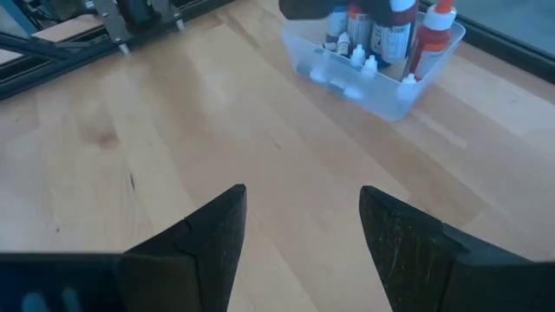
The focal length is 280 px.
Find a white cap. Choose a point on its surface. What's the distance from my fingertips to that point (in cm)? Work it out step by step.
Where the fingertips would meet: at (303, 202), depth ~ 10.9 cm
White cap: at (438, 21), depth ~ 28.2 cm
Ahead = object depth - fingertip depth = 28.2 - 10.9 = 17.3 cm
Right of the fingertips ~ 15.5 cm
Down from the fingertips ~ -15.6 cm
Straight-line distance = sqrt(ahead**2 + right**2 + down**2) = sqrt(17.3**2 + 15.5**2 + (-15.6)**2) = 28.0 cm
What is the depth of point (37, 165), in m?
0.356
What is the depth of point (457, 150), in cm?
30.2
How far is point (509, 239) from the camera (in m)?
0.245
